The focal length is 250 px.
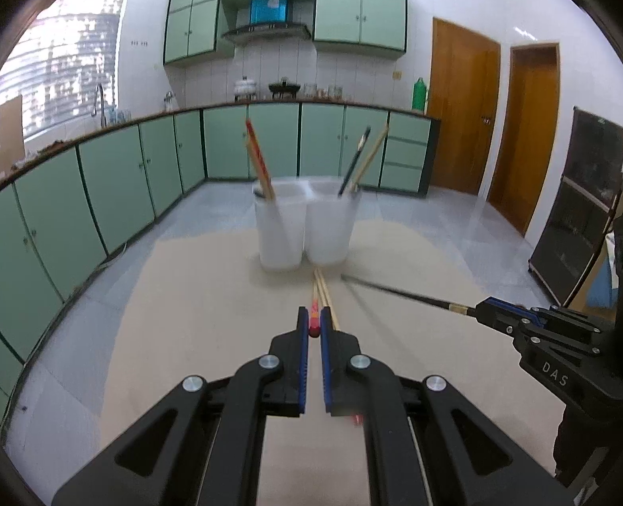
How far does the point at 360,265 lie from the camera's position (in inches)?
15.65

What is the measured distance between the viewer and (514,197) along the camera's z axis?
195.8 cm

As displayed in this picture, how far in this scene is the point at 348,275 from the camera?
0.38m

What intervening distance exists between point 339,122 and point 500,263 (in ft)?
5.40

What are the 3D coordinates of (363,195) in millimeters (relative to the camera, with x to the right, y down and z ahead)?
(447, -499, 2048)

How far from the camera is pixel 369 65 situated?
74.45 inches

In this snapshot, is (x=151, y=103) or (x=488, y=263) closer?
(x=488, y=263)

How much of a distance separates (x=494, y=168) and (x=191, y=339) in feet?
10.41

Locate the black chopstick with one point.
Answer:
(400, 294)

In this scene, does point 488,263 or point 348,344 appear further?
point 488,263

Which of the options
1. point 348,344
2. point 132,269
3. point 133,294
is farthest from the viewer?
point 132,269

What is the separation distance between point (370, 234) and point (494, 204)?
2.78 meters

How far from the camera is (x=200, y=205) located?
1.79 m

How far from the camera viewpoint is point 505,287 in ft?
3.65

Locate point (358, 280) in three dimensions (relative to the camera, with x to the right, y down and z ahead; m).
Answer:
(0.072, 0.042, 0.366)

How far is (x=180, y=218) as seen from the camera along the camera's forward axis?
62.91 inches

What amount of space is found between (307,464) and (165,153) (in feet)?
6.44

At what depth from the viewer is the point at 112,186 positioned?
3.432 feet
